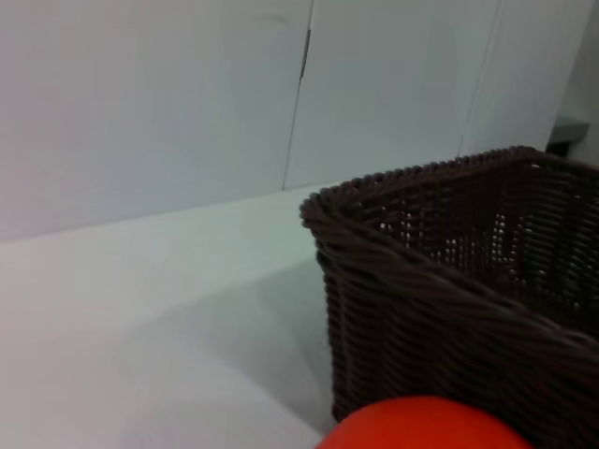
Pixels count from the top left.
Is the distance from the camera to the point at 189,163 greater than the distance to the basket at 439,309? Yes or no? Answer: Yes
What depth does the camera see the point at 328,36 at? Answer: The depth of the point at 328,36 is 52.4 cm.
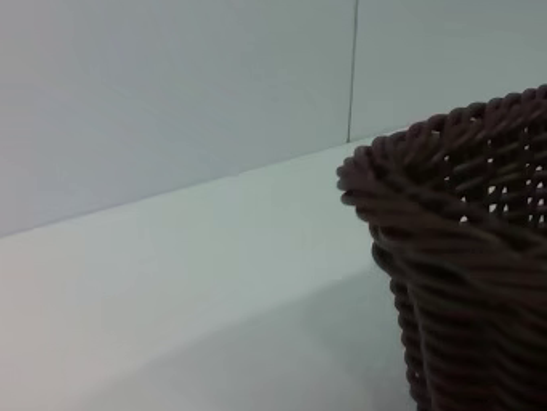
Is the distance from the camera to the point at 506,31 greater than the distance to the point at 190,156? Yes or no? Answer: Yes
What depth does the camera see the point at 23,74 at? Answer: The depth of the point at 23,74 is 42.3 cm.
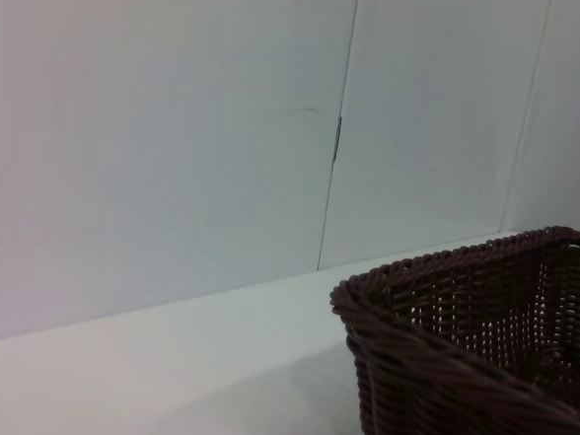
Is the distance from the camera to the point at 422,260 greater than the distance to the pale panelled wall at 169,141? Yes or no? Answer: No
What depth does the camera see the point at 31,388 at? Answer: The depth of the point at 31,388 is 35.7 cm.
